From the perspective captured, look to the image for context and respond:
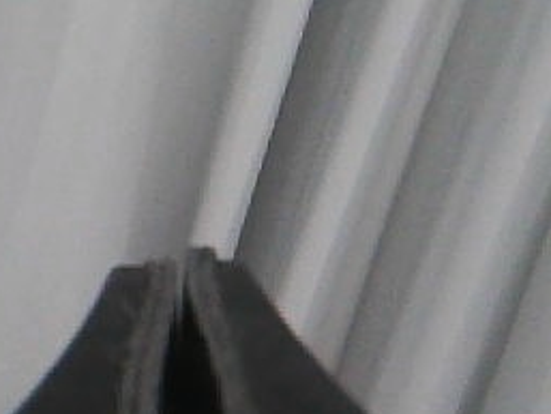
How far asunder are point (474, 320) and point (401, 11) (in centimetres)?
20.9

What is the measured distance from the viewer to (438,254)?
2.364 ft

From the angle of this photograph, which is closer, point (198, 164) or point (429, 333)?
point (198, 164)

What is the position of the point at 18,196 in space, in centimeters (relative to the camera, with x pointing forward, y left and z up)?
(64.4, 15.9, 0.6)

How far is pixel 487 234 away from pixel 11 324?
0.309 m

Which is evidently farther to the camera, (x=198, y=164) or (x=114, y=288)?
(x=198, y=164)

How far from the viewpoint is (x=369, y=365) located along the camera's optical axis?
741 mm

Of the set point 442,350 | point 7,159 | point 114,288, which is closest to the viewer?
point 114,288

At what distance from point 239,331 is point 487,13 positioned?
0.624 meters

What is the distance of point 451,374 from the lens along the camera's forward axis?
0.722 meters

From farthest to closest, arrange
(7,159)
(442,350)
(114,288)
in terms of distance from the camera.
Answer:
(442,350) → (7,159) → (114,288)

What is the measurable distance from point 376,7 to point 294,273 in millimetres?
182

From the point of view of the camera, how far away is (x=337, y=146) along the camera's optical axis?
690 mm

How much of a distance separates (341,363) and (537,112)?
0.698ft

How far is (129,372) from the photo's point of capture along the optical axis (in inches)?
3.56

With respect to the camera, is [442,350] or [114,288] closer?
[114,288]

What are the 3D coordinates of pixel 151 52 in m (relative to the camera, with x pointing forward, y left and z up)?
(0.626, 0.075, 0.093)

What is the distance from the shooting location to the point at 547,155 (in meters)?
0.708

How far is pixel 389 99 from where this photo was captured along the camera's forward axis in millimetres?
675

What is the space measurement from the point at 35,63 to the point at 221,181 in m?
0.138

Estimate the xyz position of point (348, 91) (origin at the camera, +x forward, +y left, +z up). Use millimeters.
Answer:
(689, -48, 76)

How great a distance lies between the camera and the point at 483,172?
706 mm

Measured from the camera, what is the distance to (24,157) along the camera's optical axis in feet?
2.101
